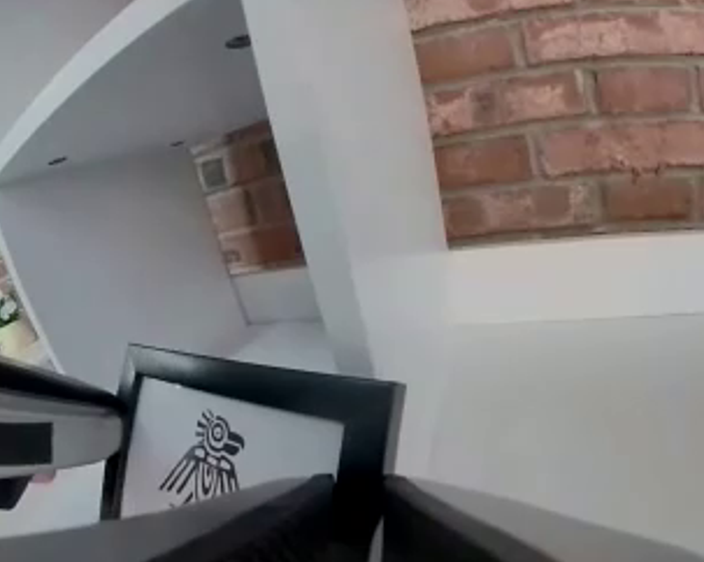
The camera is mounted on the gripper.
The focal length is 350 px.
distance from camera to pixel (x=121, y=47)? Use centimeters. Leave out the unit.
10.9
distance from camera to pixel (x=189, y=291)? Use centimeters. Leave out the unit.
37.3
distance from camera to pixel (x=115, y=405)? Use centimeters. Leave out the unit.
15.6
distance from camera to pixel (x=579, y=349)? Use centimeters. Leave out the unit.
26.4
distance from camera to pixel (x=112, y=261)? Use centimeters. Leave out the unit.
28.9
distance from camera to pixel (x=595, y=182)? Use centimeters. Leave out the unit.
33.1
